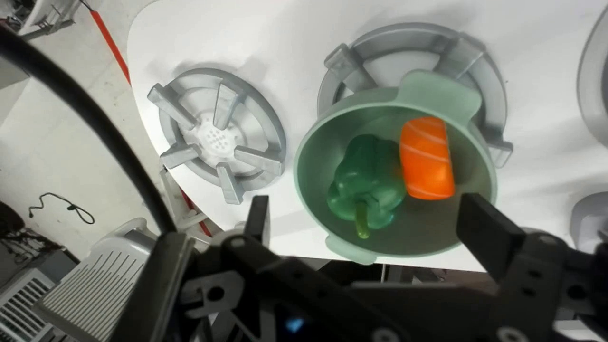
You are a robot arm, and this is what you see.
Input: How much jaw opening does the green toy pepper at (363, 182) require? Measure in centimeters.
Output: I'd put it at 4.5 centimeters.
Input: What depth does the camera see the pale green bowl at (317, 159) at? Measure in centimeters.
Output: That's 24.2 centimeters.
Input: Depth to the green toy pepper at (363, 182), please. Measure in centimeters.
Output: It's 20.6 centimeters away.
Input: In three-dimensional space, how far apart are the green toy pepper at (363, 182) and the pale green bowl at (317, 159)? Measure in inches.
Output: Looks like 1.8 inches.
